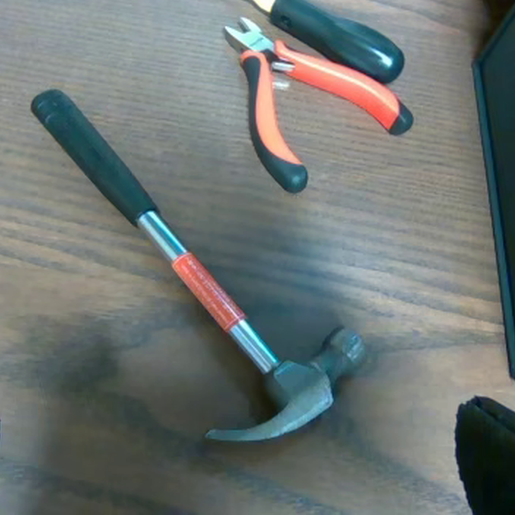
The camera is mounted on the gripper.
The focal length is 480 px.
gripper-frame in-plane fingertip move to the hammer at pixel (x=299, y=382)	Right: 0.025 m, then down: 0.041 m.
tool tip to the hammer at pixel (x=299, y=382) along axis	0.058 m.
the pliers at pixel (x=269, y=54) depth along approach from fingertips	0.191 m.
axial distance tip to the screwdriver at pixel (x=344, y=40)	0.196 m.
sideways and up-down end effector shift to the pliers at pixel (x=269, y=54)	Right: 0.021 m, then up: 0.057 m.
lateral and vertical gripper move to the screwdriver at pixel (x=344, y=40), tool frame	Right: 0.059 m, then up: 0.063 m.
